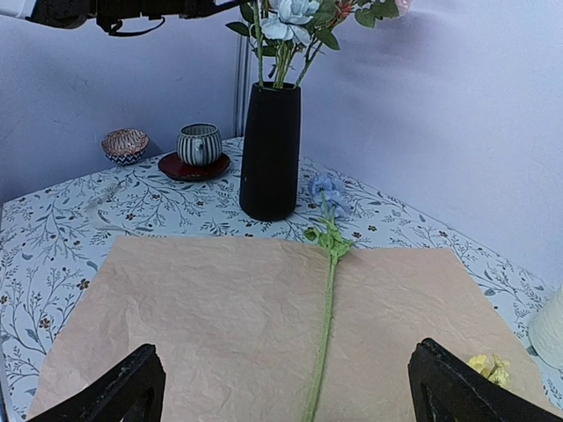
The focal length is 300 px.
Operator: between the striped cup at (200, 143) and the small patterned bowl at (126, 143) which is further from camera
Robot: the small patterned bowl
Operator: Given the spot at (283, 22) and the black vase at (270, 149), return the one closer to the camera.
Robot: the spot at (283, 22)
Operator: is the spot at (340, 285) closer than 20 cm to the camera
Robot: no
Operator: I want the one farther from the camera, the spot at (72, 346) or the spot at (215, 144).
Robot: the spot at (215, 144)
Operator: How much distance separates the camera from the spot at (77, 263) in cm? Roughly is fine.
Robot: around 35 cm
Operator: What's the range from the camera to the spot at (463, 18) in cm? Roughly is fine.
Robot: around 38 cm
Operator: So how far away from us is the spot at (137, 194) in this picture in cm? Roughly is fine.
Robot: around 53 cm
